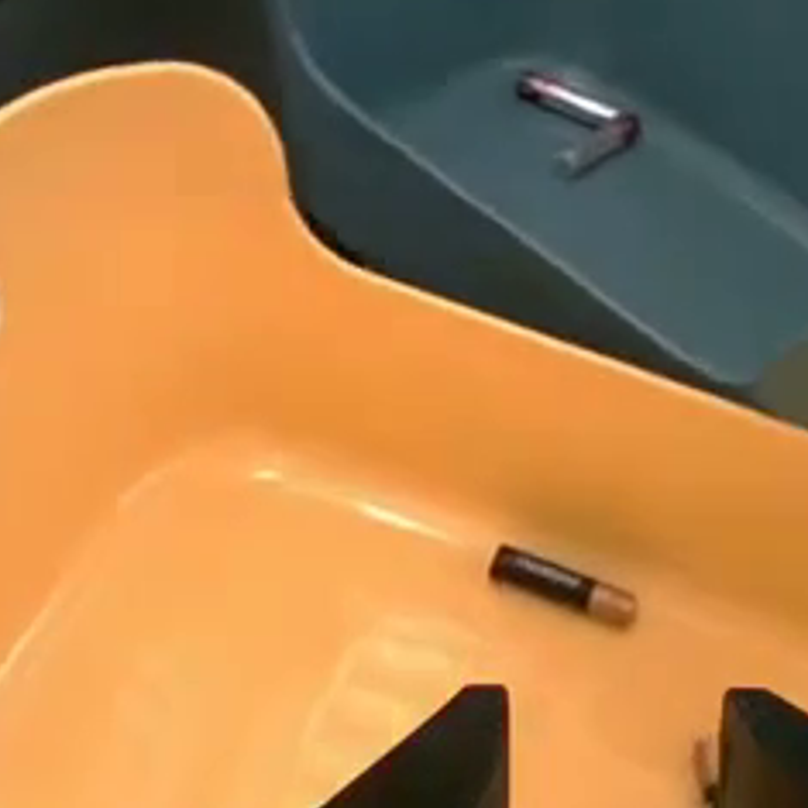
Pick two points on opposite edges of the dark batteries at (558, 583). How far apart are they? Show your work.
Physical size ≈ 4.5 cm
Endpoints: (493, 558), (634, 613)
Apparent size = sqrt((634 - 493)^2 + (613 - 558)^2) = 151 px
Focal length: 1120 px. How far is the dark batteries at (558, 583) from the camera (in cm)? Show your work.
Distance = focal length * physical size / apparent size = 1120 * 4.5 / 151 = 33.4 cm
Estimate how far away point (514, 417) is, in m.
0.331
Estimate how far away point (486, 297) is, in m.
0.327
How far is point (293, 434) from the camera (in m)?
0.349
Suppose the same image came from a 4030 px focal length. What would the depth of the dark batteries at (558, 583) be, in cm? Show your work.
Distance = focal length * physical size / apparent size = 4030 * 4.5 / 151 = 120.1 cm
